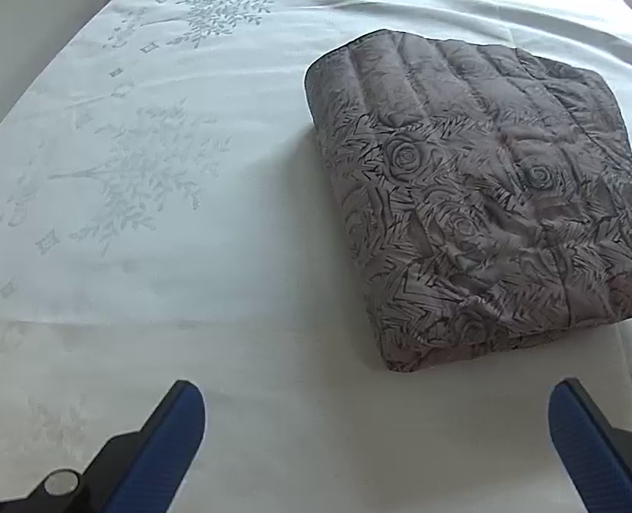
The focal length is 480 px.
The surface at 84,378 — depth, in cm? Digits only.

32.3

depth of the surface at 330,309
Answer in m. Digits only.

0.336

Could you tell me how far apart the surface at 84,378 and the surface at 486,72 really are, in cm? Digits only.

39.4

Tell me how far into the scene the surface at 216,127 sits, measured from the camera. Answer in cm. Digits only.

48.1

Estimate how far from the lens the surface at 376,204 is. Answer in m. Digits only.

0.304

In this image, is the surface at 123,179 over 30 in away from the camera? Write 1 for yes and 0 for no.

0

